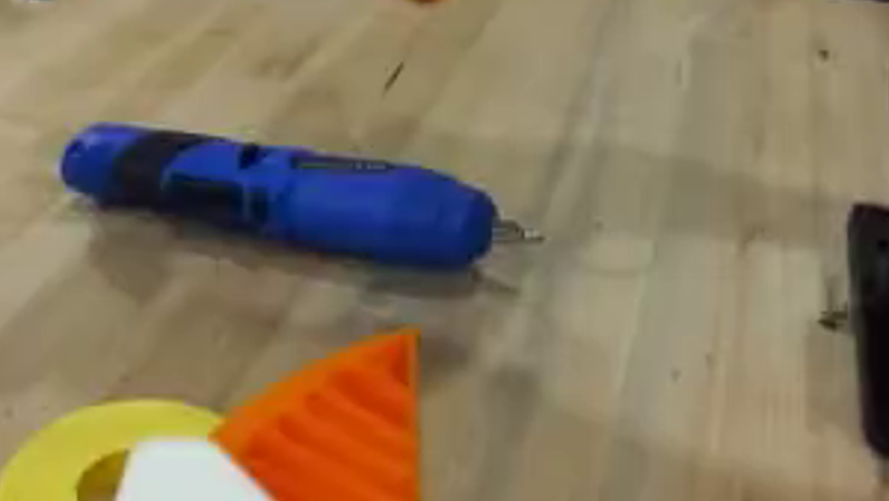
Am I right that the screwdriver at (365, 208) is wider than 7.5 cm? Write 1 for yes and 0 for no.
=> 0
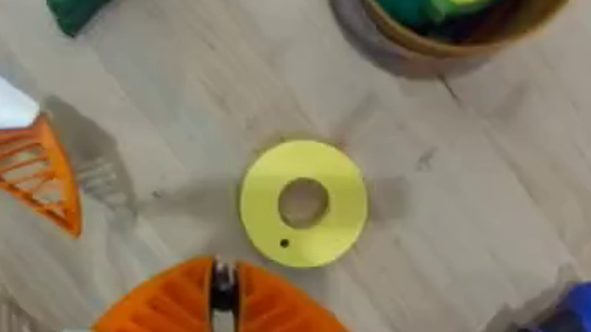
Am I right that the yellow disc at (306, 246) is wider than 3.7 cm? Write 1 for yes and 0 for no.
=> 1
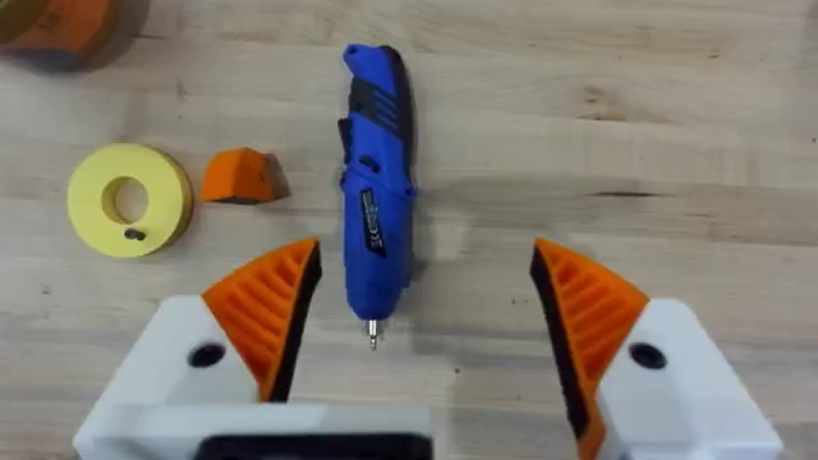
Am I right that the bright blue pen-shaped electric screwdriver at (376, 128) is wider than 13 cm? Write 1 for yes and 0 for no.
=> 0
